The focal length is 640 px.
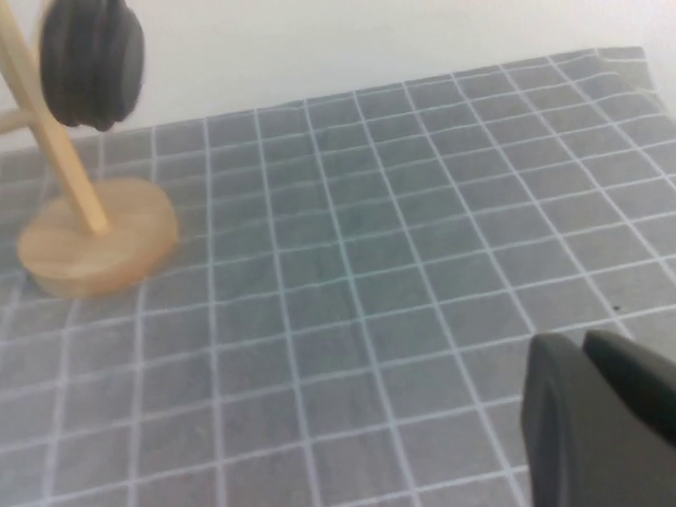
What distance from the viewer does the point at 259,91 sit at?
2.016 ft

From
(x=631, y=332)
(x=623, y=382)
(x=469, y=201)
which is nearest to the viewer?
(x=623, y=382)

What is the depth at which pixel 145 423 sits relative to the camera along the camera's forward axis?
36.8 cm

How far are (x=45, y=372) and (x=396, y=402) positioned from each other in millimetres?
226

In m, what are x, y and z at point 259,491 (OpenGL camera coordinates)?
(-0.035, -0.117, -0.325)

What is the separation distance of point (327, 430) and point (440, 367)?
7.3 centimetres

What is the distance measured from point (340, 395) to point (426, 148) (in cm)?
26.6

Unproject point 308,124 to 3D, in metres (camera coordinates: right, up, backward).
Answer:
(-0.019, 0.129, -0.600)

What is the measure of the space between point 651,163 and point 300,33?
0.319 metres

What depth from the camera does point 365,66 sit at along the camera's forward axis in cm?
61.3

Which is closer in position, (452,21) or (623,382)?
(623,382)

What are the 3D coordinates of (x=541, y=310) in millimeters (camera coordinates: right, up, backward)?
(125, -29, -378)

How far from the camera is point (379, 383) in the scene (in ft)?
1.187

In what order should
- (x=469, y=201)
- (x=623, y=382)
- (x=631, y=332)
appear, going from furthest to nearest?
(x=469, y=201) > (x=631, y=332) > (x=623, y=382)

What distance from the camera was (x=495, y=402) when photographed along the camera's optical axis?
333 mm

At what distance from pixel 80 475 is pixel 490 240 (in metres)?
0.293

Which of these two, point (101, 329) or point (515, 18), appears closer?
point (101, 329)

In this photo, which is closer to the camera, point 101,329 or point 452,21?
point 101,329

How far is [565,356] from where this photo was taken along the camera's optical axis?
0.102 meters

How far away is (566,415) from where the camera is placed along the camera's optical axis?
8.6 cm

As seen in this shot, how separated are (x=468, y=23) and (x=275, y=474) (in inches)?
17.89

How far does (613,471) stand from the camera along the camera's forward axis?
7.0cm

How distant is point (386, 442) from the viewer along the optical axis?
33.1 centimetres
